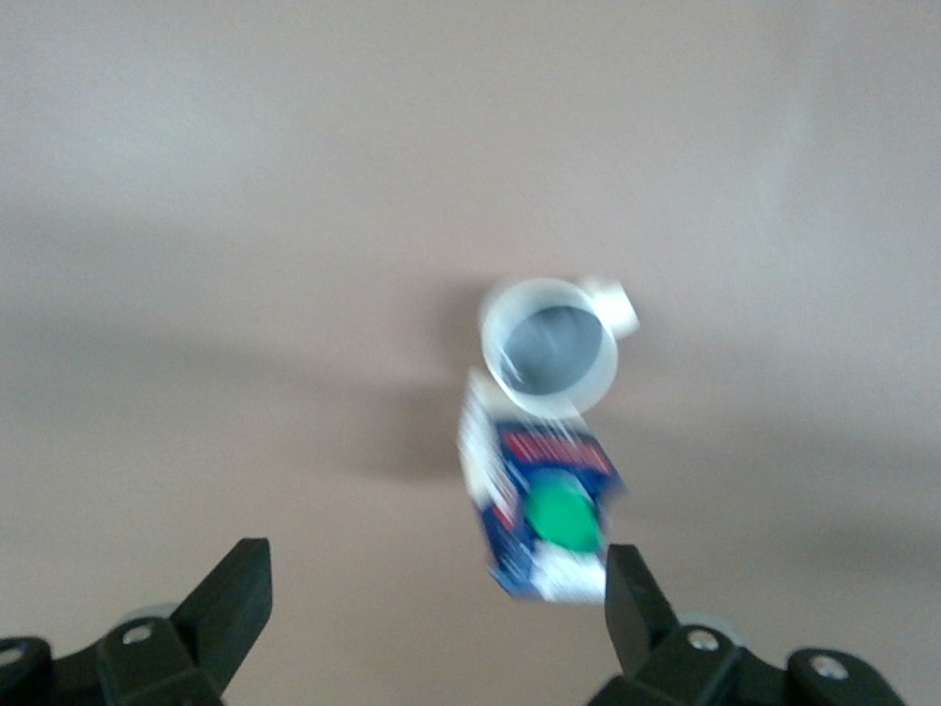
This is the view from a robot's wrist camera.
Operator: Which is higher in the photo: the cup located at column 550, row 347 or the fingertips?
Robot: the cup located at column 550, row 347
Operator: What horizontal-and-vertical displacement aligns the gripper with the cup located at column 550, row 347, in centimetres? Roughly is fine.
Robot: right 7, then up 5
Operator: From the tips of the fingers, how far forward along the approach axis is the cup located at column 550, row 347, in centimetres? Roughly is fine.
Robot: 30
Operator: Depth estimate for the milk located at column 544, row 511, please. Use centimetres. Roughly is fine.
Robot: 29
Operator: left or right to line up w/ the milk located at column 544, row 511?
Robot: right
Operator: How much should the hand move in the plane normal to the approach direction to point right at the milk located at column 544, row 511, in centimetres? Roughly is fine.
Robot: right 5, then down 3
